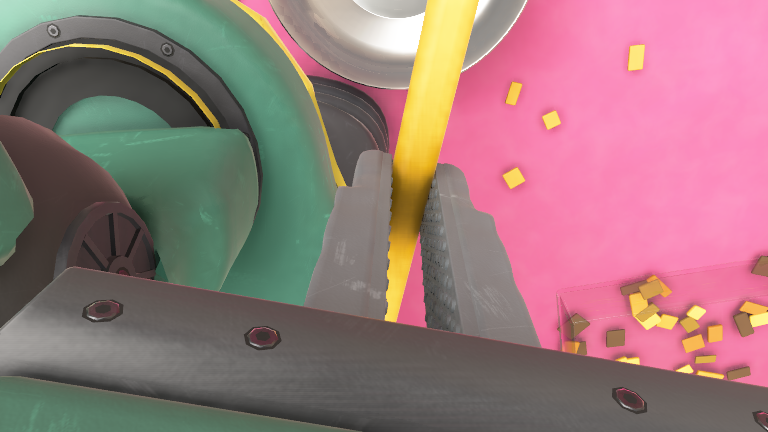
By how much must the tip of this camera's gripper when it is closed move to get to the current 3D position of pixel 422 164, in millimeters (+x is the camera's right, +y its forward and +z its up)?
(4, -21, 6)

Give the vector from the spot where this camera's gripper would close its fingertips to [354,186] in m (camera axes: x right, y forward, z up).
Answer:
(-0.016, -0.038, -0.001)

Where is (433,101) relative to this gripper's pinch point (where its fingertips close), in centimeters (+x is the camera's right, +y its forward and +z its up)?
(0.7, -3.1, 2.4)

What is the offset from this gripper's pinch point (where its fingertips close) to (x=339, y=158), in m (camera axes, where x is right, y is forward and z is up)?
(-0.060, 0.420, 0.057)

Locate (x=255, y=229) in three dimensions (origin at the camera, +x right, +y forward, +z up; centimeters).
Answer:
(-6.4, 25.9, -0.7)

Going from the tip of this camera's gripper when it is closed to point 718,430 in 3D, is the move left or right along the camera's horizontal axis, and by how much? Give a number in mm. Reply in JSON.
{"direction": "right", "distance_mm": 37}

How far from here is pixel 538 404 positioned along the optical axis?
0.219 feet

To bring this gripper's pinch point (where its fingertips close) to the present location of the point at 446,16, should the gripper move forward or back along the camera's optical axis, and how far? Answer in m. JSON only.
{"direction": "back", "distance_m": 0.043}

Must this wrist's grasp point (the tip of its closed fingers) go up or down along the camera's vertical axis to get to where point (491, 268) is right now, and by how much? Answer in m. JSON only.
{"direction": "down", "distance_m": 0.022}

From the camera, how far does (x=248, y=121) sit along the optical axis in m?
0.23

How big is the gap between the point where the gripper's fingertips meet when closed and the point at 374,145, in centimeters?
44.6

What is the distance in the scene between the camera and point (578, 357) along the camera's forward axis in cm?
7.7

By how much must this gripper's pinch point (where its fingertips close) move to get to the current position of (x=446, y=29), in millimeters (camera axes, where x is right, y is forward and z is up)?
(9, -41, 42)

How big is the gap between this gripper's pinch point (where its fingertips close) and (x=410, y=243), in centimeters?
2.1

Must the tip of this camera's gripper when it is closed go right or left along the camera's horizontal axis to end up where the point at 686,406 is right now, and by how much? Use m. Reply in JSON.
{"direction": "right", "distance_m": 0.034}

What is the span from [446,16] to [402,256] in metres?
0.08

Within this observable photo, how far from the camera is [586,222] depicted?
31.91 inches

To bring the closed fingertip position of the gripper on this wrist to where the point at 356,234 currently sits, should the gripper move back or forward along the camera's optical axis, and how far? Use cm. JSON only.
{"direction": "back", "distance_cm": 6.5}
